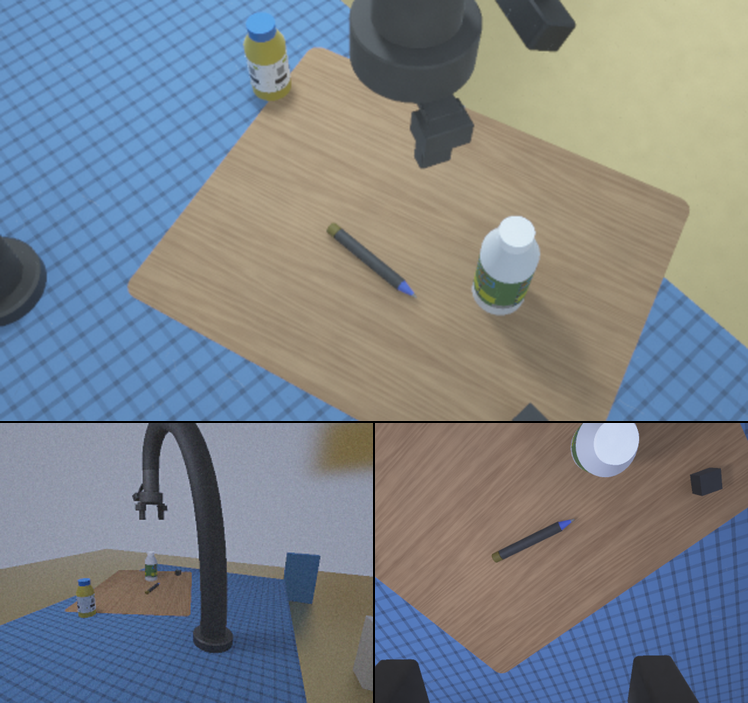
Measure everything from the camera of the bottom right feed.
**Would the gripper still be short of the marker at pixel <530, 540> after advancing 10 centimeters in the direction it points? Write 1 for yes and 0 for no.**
1

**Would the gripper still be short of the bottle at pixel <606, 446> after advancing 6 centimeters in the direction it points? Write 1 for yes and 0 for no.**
1

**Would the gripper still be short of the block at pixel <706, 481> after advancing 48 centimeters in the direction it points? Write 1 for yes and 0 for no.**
0

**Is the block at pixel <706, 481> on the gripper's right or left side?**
right

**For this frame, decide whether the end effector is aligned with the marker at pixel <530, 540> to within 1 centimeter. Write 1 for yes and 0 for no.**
0

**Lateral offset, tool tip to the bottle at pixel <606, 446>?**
right by 1.9 inches

